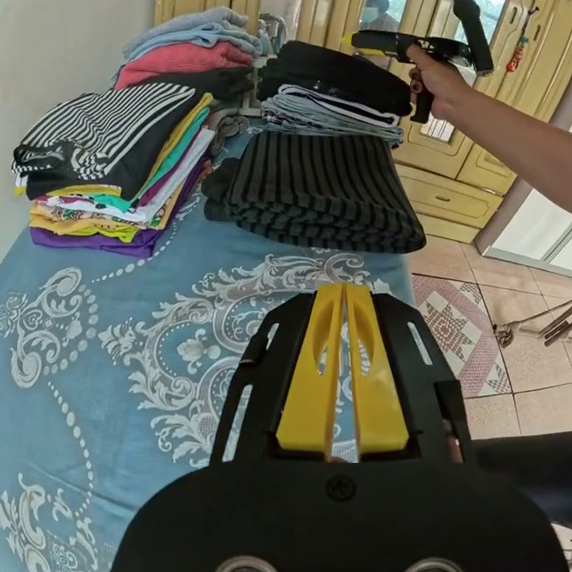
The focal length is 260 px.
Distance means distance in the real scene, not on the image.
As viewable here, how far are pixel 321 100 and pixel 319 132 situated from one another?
0.104 m

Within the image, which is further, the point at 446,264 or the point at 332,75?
the point at 446,264

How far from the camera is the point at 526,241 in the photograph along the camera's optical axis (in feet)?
4.367

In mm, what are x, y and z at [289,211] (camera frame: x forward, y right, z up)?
(479, 4, 142)

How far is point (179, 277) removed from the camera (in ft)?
1.602

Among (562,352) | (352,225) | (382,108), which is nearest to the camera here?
(352,225)

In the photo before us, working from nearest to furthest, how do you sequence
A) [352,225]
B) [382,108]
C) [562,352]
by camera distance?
[352,225] < [382,108] < [562,352]

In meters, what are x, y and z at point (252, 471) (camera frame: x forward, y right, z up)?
(0.051, -0.010, -0.043)

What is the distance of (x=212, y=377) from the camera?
0.373 meters

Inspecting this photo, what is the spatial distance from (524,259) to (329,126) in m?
1.994

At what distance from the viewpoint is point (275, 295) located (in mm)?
465

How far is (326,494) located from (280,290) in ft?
1.410

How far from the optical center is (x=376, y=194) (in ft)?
1.757

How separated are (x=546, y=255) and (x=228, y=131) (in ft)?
8.083

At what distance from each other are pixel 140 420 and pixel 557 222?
7.948ft

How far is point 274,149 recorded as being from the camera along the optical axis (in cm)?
64.7

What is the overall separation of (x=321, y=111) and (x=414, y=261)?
108.7cm

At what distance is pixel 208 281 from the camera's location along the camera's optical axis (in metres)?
0.483

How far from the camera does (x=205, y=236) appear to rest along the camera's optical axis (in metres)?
0.558

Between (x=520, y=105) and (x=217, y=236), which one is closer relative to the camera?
(x=217, y=236)

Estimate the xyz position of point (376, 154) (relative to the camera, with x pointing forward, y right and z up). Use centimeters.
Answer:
(64.7, 24.5, 38.4)

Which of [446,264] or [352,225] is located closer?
[352,225]

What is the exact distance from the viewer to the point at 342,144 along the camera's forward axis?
0.682 metres
